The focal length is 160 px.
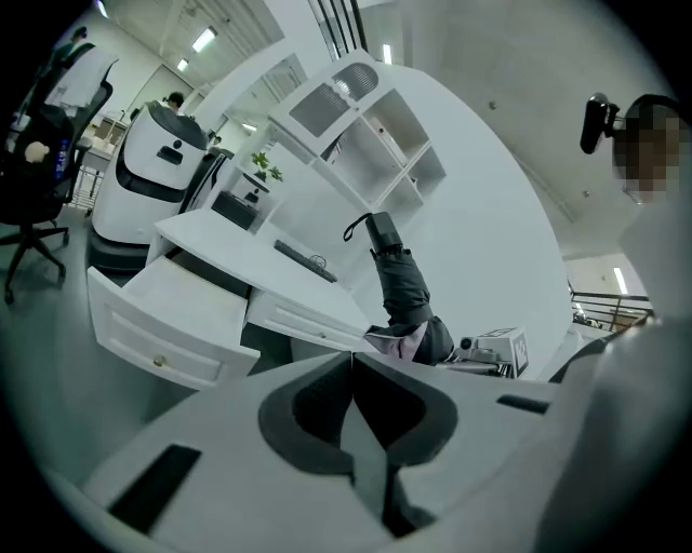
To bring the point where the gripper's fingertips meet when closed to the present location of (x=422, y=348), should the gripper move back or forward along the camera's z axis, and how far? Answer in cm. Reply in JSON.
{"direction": "forward", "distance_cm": 4.4}

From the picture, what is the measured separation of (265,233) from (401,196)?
0.967 meters

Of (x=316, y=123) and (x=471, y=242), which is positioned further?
(x=471, y=242)

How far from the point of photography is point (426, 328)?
16.1 centimetres

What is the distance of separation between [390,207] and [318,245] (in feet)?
2.057

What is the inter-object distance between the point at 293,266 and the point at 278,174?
0.461 meters

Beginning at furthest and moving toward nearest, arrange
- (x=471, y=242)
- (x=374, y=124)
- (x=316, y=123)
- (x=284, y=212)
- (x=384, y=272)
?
(x=284, y=212) > (x=471, y=242) > (x=374, y=124) > (x=316, y=123) > (x=384, y=272)

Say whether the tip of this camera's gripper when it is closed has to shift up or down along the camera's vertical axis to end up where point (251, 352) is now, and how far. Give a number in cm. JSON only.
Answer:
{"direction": "down", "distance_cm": 10.7}

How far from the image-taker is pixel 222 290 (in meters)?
0.486

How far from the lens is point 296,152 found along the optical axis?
2.339ft

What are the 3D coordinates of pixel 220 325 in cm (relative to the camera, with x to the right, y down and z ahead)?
(-36.2, 14.7, 37.9)

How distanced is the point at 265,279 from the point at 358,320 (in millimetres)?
508

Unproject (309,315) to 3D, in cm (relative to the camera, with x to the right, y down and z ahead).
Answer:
(-14.8, 16.3, 60.6)

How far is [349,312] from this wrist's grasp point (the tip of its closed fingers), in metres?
0.750

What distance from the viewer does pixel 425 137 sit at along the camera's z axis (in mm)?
797

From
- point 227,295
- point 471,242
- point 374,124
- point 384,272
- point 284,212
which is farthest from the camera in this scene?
point 284,212

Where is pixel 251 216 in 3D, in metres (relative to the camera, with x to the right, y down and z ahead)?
(-0.471, -0.279, 0.701)

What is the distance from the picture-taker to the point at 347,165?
93.7 cm

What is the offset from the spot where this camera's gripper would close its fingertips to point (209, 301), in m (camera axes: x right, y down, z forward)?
(-0.440, 0.035, 0.302)

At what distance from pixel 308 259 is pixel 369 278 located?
43.0 cm

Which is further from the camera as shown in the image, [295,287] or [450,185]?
[450,185]

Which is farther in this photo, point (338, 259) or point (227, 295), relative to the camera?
point (338, 259)

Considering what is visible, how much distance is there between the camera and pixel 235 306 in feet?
1.573

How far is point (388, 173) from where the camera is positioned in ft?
3.040

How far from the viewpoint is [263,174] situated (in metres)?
0.627

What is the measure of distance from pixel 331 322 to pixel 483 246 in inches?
42.21

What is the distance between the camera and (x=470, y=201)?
3.112 ft
